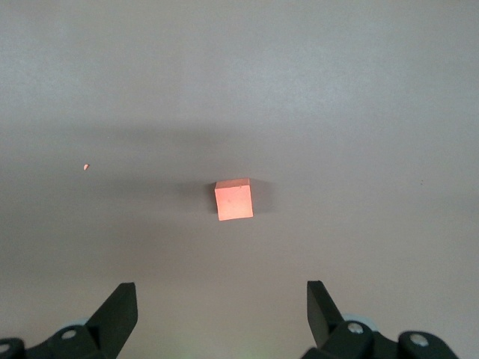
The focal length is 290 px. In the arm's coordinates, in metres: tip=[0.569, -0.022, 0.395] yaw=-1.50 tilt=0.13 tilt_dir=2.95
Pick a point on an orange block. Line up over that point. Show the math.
Orange block: at (233, 199)
Where the gripper would land: (240, 161)
Gap right in the picture ≈ -0.011 m
Gap up in the picture ≈ -0.057 m
Picture right, in the arm's axes = (cos(yaw), sin(yaw)) = (cos(-1.50), sin(-1.50)) = (0.071, -0.997)
Picture up, in the arm's axes = (-sin(yaw), cos(yaw)) = (0.997, 0.071)
Move = gap right · picture right + gap up · picture up = -0.011 · (0.071, -0.997) + (-0.057) · (0.997, 0.071) = (-0.058, 0.007) m
New position = tip + move = (0.569, -0.022) + (-0.058, 0.007) = (0.511, -0.015) m
Distance to move = √((-0.058)² + 0.007²) = 0.058 m
Lined up before moving (within 0.02 m)? 0.058 ≥ 0.02, so no
